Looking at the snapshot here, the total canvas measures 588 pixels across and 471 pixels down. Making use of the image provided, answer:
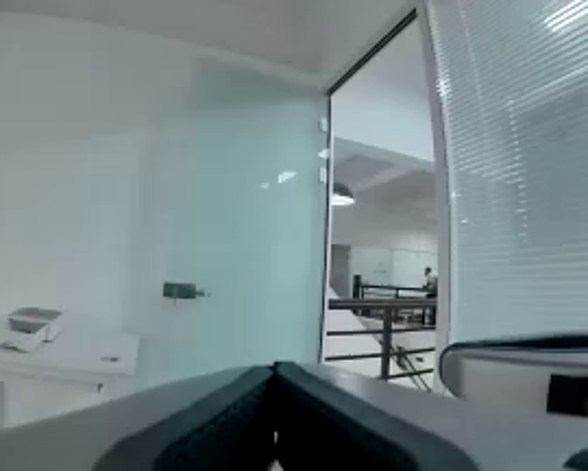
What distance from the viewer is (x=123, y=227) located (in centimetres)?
156.0

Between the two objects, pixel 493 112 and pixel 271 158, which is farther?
pixel 271 158

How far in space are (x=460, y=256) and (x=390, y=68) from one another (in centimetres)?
202.9

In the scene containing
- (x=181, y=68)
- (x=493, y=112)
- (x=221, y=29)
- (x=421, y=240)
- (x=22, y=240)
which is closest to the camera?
(x=493, y=112)

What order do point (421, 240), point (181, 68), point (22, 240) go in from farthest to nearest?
point (421, 240) > point (181, 68) > point (22, 240)

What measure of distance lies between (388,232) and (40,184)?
18.126 feet

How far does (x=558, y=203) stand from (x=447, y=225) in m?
0.387

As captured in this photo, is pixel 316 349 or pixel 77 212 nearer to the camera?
pixel 77 212

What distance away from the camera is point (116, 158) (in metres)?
1.561

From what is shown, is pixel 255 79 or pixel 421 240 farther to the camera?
pixel 421 240

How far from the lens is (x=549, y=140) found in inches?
32.47

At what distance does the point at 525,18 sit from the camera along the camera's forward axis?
33.40 inches

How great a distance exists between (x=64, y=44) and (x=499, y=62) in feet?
7.087

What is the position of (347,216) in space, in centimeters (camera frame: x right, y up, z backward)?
(92.7, 31.5, -566.8)

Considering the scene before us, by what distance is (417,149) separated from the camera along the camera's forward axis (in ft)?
8.628

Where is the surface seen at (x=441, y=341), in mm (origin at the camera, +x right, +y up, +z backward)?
(514, -373, -1096)

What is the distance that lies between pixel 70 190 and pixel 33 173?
0.744ft

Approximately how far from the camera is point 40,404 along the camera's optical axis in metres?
1.310

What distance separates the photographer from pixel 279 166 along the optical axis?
1872mm

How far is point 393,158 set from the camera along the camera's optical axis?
2.618m

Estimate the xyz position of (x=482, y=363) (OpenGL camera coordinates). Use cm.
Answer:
(9.3, -6.4, -14.9)

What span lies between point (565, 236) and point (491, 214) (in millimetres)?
249

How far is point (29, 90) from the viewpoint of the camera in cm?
137.5
